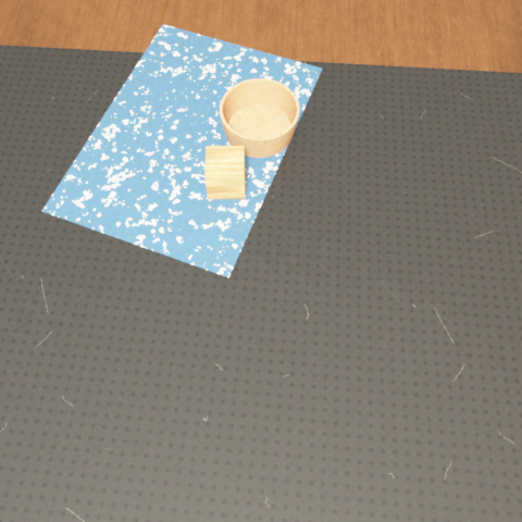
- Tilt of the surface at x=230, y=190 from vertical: 0 deg
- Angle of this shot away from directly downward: 26 deg
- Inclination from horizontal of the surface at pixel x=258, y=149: 82 deg
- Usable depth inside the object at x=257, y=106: 1.2 inches
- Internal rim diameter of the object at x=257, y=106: 3.0 inches
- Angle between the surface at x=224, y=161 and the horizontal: 0 deg
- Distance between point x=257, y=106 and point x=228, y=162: 4.4 inches
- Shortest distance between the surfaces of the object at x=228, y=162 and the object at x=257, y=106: 0.4 inches
